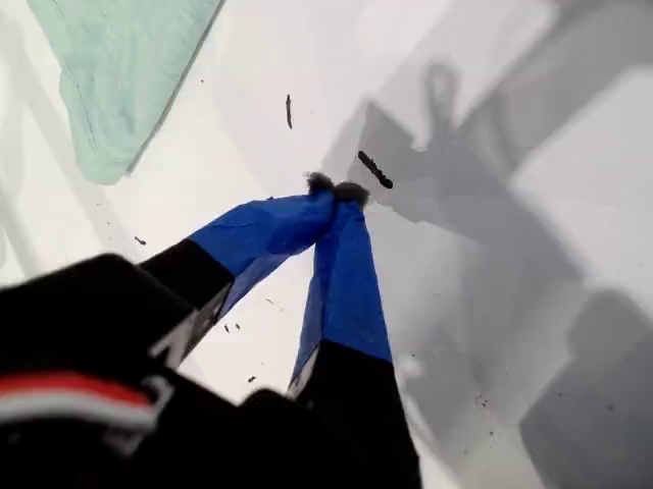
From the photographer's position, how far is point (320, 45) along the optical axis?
6.38 inches

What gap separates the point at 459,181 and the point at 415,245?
2.6 cm

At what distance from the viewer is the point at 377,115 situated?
0.516 ft

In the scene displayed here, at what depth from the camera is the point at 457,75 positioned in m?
0.14

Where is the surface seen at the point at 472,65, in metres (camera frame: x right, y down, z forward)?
(0.040, -0.048, 0.135)

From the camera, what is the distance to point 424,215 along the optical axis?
0.16 meters

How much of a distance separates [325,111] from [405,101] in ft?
0.10

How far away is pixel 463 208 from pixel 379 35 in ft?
0.19

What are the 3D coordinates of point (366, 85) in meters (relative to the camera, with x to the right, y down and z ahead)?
(0.013, -0.050, 0.156)

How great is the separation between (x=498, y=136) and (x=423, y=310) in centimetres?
6.2

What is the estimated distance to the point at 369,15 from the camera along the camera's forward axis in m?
0.15

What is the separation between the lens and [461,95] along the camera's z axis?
13.9 centimetres

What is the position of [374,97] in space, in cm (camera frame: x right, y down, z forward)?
(1.6, -4.6, 15.6)

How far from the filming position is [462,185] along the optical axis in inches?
5.79

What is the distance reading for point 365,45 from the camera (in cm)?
15.1

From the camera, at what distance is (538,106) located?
0.13 m

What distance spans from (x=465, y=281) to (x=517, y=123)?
0.05m
